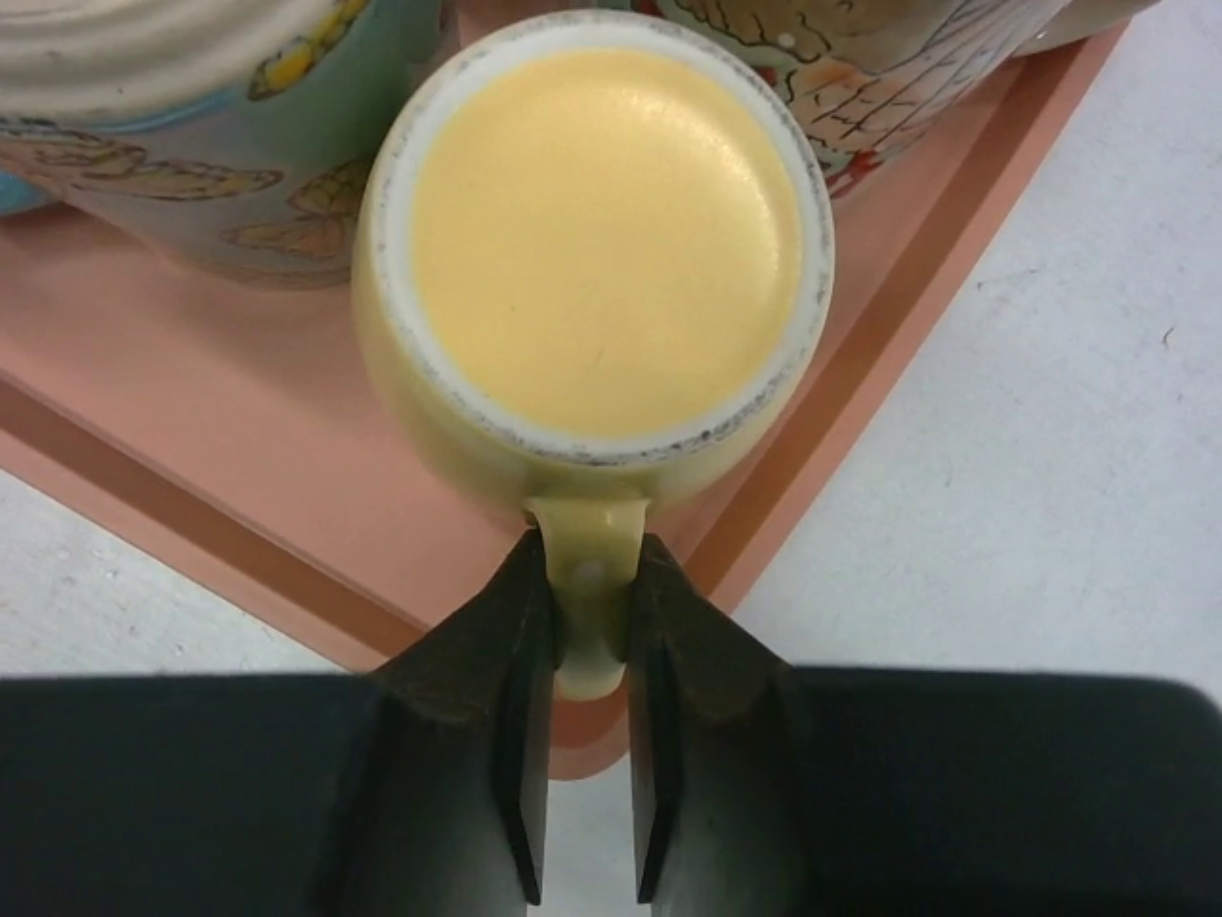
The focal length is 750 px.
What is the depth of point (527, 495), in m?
0.109
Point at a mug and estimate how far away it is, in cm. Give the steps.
Pixel: (592, 262)
Edges: (456, 486), (720, 47)
Size in pixels = √((720 − 456)² + (486 − 47)²) = 512 px
Physical size ≈ 7.1 cm
Distance from the camera = focal length × physical size / size in pixels = 750 × 7.1 / 512 = 10.4 cm
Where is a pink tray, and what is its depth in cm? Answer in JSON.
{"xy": [197, 411], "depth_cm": 18.4}
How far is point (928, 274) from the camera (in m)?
0.187
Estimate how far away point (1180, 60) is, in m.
0.229
